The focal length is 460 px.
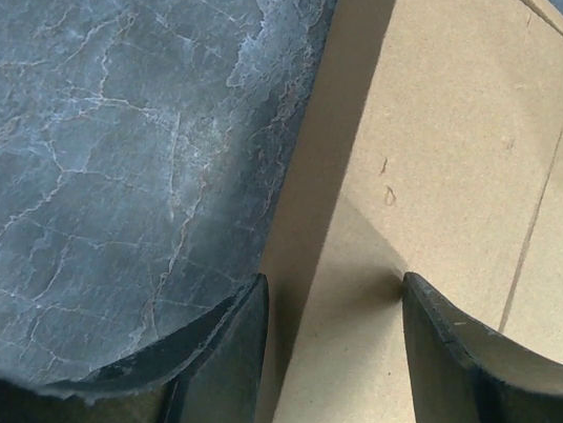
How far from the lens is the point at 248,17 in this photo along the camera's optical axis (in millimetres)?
168

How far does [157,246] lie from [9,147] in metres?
0.05

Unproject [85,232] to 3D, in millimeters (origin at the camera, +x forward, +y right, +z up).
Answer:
(153, -62, -7)

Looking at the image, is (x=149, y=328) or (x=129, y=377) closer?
(x=129, y=377)

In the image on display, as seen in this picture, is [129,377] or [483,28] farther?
[483,28]

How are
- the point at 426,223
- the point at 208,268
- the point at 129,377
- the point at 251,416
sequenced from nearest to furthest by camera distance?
the point at 129,377 < the point at 251,416 < the point at 426,223 < the point at 208,268

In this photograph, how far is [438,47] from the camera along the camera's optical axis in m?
0.14

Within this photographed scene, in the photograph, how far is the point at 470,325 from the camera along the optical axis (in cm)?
9.2

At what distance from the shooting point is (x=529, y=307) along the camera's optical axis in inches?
6.72

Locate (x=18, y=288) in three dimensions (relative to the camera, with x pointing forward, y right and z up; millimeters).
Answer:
(147, -79, -23)

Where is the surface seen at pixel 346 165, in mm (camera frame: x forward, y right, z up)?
(132, 19, 13)

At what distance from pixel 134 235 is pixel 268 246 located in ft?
0.15

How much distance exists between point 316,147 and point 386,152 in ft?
0.08

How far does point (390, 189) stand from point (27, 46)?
0.373 feet

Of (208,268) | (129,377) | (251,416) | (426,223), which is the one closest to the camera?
(129,377)

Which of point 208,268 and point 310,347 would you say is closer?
point 310,347

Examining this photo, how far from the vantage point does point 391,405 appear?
14.7cm

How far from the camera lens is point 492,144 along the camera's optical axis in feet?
0.51

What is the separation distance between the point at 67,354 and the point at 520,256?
16.4cm

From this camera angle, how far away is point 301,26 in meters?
0.18

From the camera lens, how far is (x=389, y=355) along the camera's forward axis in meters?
0.14

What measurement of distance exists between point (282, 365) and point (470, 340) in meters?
0.06

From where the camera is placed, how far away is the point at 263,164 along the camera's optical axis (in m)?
0.18
